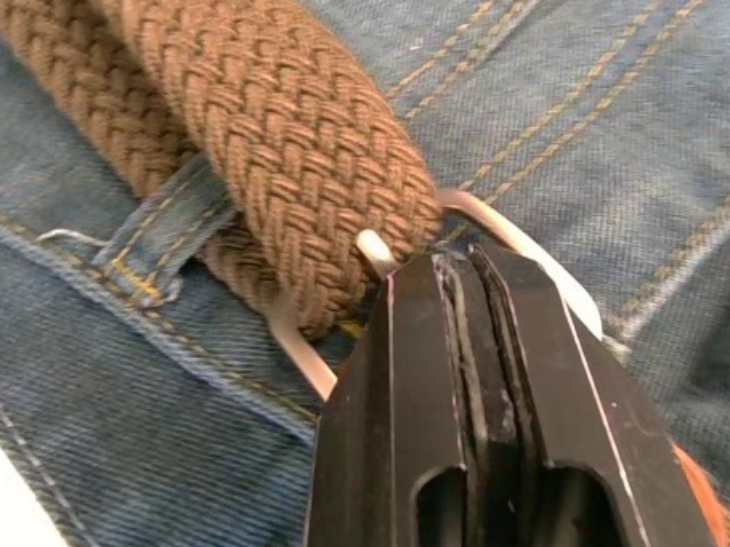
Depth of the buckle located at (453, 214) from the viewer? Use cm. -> Approximately 10.7 centimeters.
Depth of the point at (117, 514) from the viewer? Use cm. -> Approximately 10.2 centimeters.
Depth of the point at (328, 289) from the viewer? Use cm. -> Approximately 9.6 centimeters.
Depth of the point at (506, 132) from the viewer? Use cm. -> Approximately 12.6 centimeters.
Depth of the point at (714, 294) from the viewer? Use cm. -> Approximately 10.9 centimeters.
